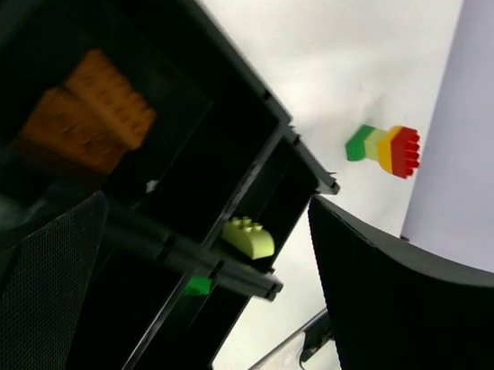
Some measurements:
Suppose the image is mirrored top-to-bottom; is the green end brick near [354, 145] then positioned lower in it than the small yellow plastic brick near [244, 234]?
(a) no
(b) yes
b
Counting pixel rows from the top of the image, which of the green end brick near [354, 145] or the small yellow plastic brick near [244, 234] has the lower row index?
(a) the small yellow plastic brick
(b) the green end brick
b
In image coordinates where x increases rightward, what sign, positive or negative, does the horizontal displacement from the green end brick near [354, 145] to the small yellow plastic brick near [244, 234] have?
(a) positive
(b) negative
b
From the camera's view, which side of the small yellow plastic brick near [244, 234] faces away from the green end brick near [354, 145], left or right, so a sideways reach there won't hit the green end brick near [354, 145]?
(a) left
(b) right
a
